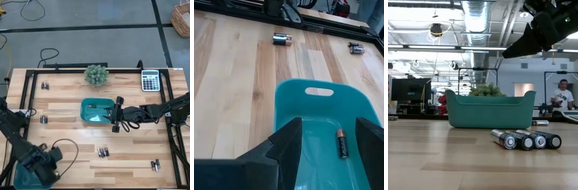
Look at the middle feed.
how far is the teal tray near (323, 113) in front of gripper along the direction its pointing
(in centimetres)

I'd say 18.0 centimetres.

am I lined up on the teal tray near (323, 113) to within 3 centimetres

No.

